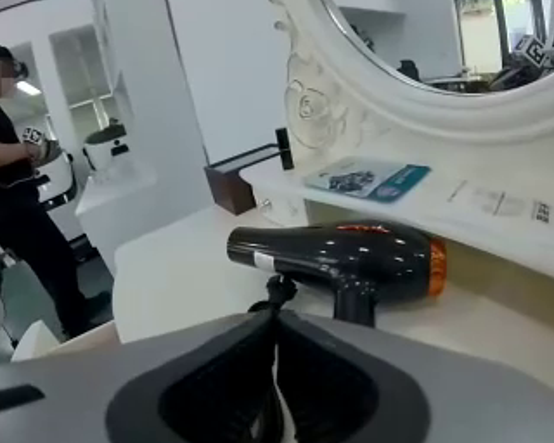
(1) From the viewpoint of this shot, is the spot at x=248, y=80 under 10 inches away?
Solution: No.
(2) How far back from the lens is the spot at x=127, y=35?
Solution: It's about 30.9 inches away.
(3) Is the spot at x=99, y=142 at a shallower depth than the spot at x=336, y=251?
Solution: No.
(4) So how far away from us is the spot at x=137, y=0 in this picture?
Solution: It's 29.5 inches away.
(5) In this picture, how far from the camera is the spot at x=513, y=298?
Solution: Its depth is about 8.4 inches.
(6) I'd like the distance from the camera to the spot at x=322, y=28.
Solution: Around 12.7 inches.
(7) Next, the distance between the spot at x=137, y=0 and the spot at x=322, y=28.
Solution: Somewhere around 37.8 inches.
